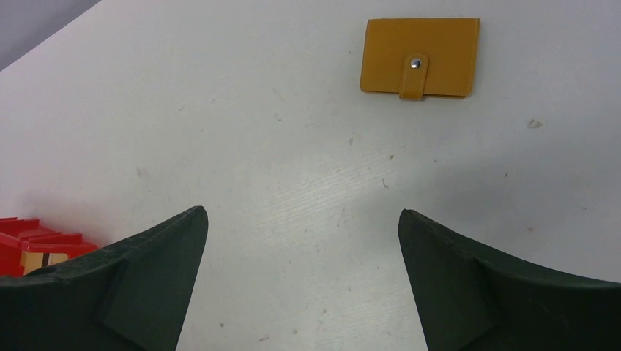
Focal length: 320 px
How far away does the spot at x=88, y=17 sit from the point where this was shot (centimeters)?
45.7cm

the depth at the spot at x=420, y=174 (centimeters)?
32.0cm

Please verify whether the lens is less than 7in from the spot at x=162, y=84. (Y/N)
N

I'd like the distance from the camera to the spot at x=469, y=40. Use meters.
0.293m

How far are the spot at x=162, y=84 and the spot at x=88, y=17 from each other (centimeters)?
17.5cm

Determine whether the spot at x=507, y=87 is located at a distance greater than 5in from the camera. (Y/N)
Y

